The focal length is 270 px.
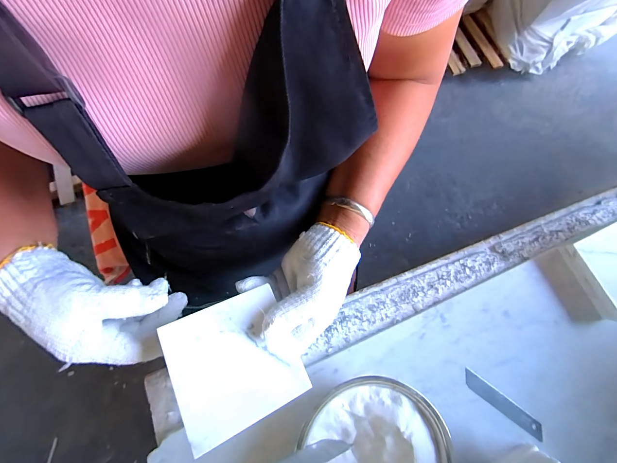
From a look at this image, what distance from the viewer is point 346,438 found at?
0.27 metres

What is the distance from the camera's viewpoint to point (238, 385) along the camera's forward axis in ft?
0.74

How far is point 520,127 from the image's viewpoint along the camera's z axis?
1305 millimetres

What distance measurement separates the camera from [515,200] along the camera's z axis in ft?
4.06

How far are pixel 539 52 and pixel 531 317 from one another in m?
1.47

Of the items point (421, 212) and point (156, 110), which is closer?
point (156, 110)

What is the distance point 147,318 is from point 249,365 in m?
0.12

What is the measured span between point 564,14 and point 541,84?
26.8cm

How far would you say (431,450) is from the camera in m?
0.26

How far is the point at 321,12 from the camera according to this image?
0.14 metres

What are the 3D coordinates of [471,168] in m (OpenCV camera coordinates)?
(0.763, -0.297, 1.284)

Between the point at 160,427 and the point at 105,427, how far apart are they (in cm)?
101.6

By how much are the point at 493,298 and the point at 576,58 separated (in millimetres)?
1603

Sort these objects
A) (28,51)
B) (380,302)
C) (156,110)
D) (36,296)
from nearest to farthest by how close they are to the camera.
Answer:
1. (28,51)
2. (156,110)
3. (36,296)
4. (380,302)

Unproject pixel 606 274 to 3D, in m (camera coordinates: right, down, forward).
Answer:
(0.339, 0.049, 0.312)

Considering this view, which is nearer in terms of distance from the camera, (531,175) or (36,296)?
(36,296)

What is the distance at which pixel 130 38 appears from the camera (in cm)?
13.6

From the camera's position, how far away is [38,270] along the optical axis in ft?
0.76

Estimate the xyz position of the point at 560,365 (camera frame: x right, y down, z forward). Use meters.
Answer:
(0.292, 0.156, 0.318)

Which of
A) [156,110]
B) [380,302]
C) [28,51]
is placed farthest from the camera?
[380,302]

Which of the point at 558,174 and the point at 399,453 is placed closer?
the point at 399,453

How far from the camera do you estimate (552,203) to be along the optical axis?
1267 mm

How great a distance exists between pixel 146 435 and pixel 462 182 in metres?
1.66
